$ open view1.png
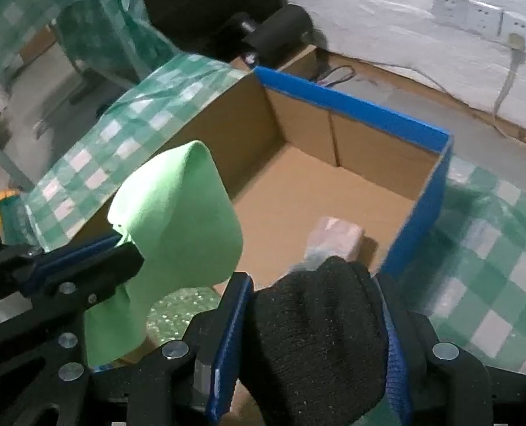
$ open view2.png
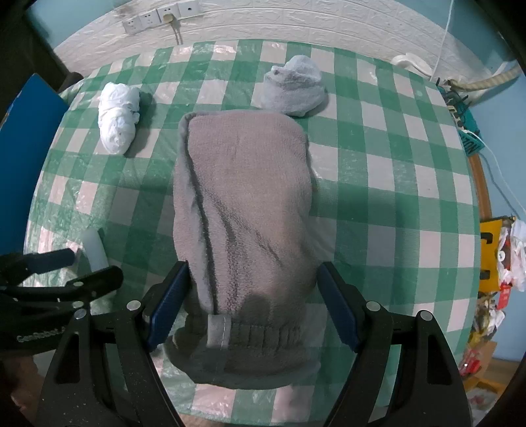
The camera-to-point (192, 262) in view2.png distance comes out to 4 inches.
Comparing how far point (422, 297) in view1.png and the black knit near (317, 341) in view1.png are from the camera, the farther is point (422, 297) in view1.png.
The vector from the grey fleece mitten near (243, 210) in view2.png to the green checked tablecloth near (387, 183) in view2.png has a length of 6 inches.
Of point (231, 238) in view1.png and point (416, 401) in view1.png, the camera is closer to point (416, 401) in view1.png.
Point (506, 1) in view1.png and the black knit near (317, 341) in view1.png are 32 inches apart.
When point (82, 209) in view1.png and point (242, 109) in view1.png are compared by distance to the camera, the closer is point (242, 109) in view1.png.
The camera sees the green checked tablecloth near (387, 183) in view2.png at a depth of 6 inches.
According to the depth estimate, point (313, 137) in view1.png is 15 inches from the camera.
